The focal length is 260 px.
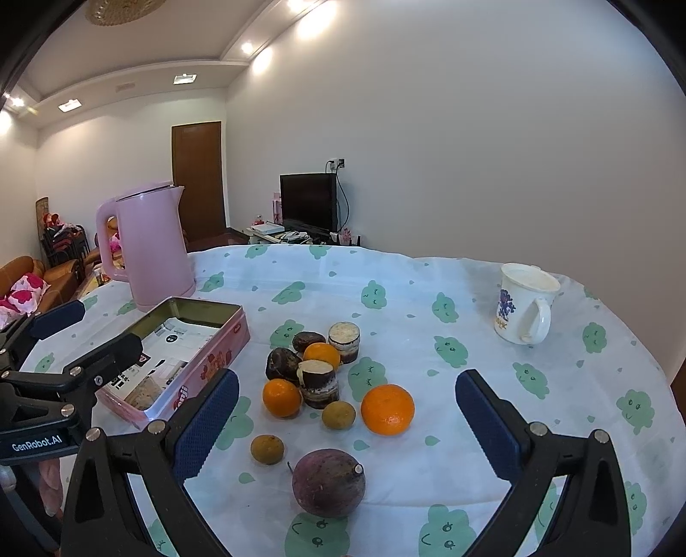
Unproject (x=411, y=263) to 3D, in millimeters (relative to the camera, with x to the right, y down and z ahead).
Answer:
(117, -57, 464)

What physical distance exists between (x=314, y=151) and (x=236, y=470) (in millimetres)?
2260

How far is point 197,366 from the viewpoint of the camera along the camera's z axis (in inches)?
9.06

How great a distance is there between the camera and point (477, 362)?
0.294 m

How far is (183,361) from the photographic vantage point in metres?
0.281

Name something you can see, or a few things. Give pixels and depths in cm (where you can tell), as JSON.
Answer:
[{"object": "brown sofa", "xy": [61, 284]}, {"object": "brown door", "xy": [197, 180], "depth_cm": 349.4}, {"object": "dark television", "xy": [309, 202], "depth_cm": 198.8}]

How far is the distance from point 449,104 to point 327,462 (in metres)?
1.565

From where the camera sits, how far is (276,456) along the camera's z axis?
0.581ft

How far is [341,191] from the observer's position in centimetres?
186.5

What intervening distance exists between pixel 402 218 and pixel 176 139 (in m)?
3.909

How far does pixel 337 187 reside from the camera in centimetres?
186.6

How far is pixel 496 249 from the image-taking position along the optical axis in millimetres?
1166

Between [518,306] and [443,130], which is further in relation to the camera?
[443,130]

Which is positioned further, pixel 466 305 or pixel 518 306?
pixel 466 305

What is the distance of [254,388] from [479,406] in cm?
24.0

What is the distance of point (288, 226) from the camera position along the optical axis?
2.310 meters

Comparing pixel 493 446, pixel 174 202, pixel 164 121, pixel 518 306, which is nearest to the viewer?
pixel 493 446

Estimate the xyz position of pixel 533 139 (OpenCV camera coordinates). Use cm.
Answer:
(86.3, -72.2, 82.3)
